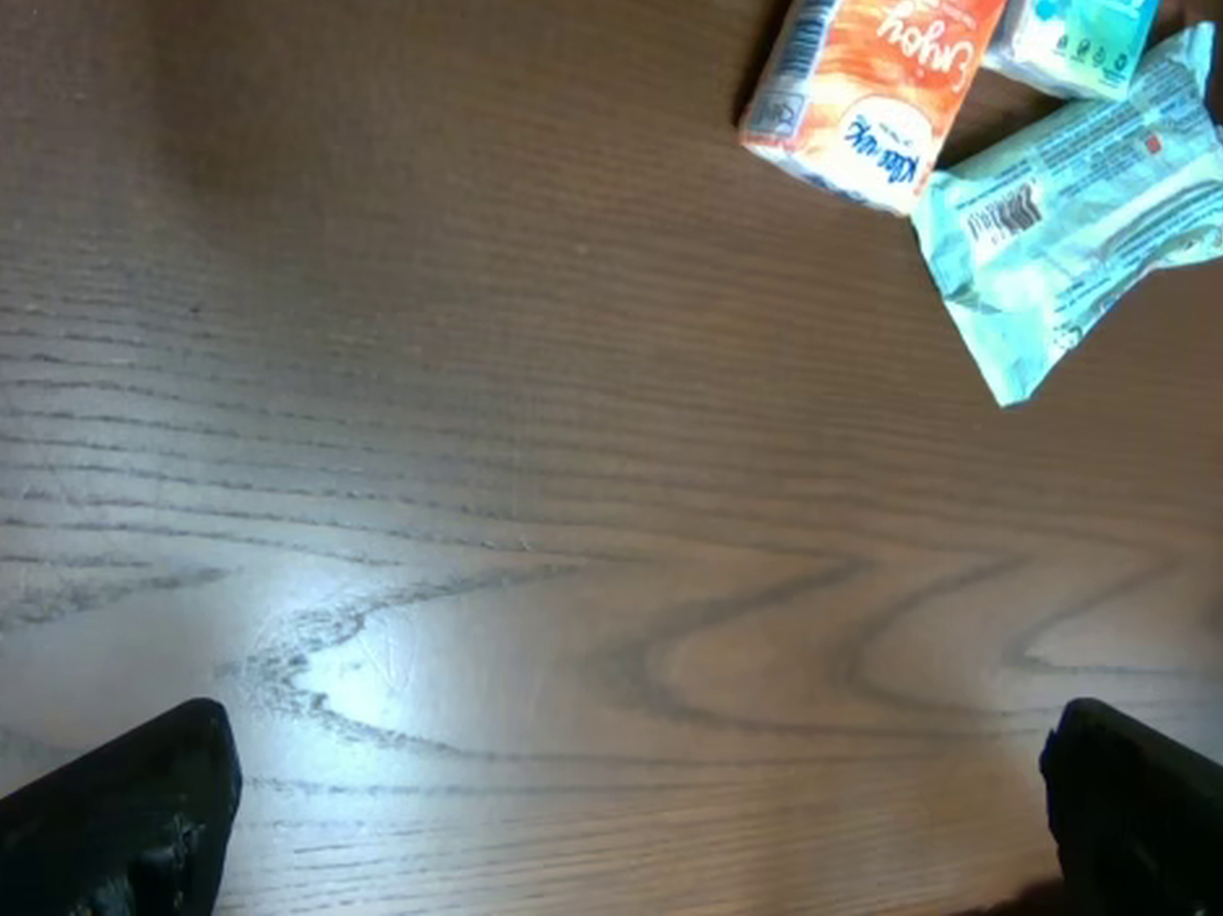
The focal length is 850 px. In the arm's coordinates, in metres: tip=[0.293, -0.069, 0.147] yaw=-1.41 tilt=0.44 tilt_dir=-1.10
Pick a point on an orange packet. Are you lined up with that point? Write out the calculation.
Orange packet: at (883, 40)
Where the gripper would land: (396, 401)
Gap right in the picture: about 0.126 m
Gap up in the picture: about 0.093 m
Picture right, in the arm's axes = (cos(yaw), sin(yaw)) = (cos(-1.41), sin(-1.41)) = (0.160, -0.987)
Picture up, in the arm's axes = (-sin(yaw), cos(yaw)) = (0.987, 0.160)
Move = gap right * picture right + gap up * picture up = 0.126 * (0.160, -0.987) + 0.093 * (0.987, 0.160) = (0.112, -0.109) m
Target = tip + move = (0.293, -0.069) + (0.112, -0.109) = (0.405, -0.178) m
Distance to move = sqrt(0.112^2 + (-0.109)^2) = 0.156 m
Lined up (within 0.02 m)? 0.156 >= 0.02, so no
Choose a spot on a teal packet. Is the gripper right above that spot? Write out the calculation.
Teal packet: at (1099, 201)
Where the gripper would land: (396, 401)
Gap right in the picture: about 0.216 m
Gap up in the picture: about 0.052 m
Picture right, in the arm's axes = (cos(yaw), sin(yaw)) = (cos(-1.41), sin(-1.41)) = (0.160, -0.987)
Picture up, in the arm's axes = (-sin(yaw), cos(yaw)) = (0.987, 0.160)
Move = gap right * picture right + gap up * picture up = 0.216 * (0.160, -0.987) + 0.052 * (0.987, 0.160) = (0.086, -0.205) m
Target = tip + move = (0.293, -0.069) + (0.086, -0.205) = (0.379, -0.274) m
Distance to move = sqrt(0.086^2 + (-0.205)^2) = 0.222 m
Lined up (within 0.02 m)? 0.222 >= 0.02, so no
